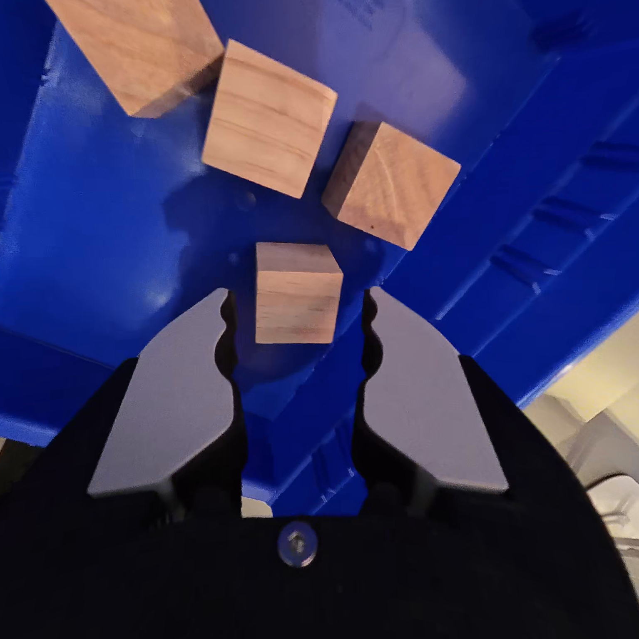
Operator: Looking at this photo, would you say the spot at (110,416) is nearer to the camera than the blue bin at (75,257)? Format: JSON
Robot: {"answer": true}
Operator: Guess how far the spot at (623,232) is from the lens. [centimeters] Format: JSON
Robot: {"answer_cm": 11.3}
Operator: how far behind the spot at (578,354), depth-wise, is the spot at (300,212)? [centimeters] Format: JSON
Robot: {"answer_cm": 5.9}
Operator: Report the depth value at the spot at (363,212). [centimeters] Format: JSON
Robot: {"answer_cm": 13.7}
